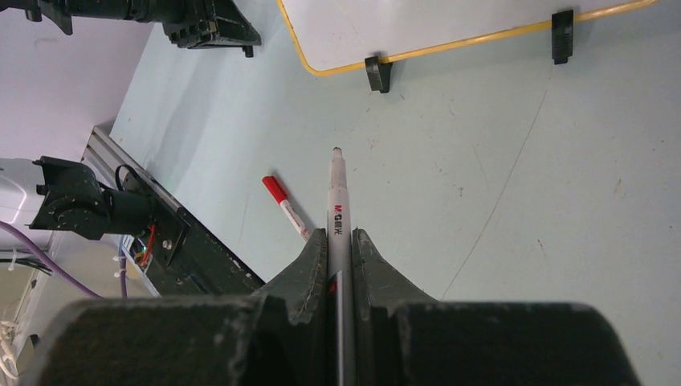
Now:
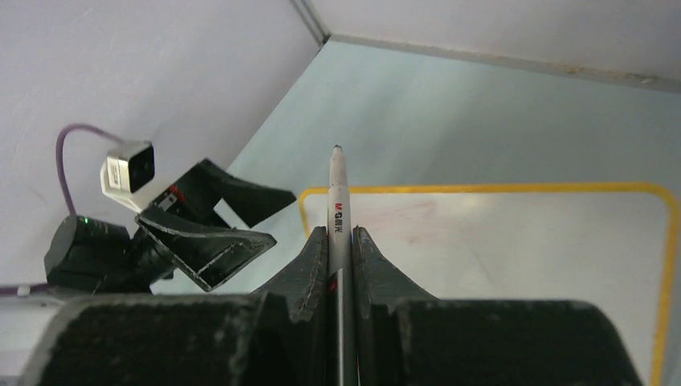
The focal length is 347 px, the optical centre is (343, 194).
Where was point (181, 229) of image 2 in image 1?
out of view
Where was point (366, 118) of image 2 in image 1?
out of view
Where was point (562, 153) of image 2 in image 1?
out of view
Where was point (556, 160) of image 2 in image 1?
out of view
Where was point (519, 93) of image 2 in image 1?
out of view
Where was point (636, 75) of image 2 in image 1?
out of view
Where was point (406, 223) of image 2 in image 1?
out of view
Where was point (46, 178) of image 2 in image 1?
out of view
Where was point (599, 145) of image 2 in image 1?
out of view
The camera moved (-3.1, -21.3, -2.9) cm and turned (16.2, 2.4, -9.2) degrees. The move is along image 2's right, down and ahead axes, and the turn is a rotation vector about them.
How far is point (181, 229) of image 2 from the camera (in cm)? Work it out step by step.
Match in image 1: out of view, so can't triangulate
Depth ≈ 31.4 cm
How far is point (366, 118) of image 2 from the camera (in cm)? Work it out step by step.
Match in image 1: out of view, so can't triangulate
Depth ≈ 61.8 cm
